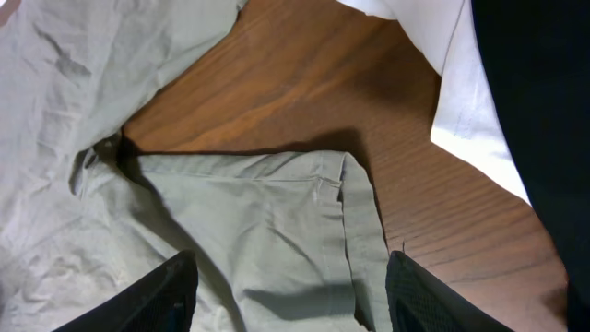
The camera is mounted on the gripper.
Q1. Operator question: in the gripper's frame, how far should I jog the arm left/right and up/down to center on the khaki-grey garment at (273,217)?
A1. In the end effector's frame, pointing the fingers straight at the khaki-grey garment at (273,217) calls for a shift of 1.7 centimeters left and 7.5 centimeters down.

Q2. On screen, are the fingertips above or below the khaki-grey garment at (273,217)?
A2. In the picture, the fingertips are below the khaki-grey garment at (273,217).

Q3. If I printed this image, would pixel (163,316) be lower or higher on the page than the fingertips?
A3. Pixel (163,316) is lower in the image.

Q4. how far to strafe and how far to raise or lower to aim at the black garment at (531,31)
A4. 12.2 centimeters right and 7.0 centimeters up in the end effector's frame.

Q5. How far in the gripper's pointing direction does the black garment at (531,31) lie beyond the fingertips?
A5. The black garment at (531,31) is 9.5 centimeters ahead.

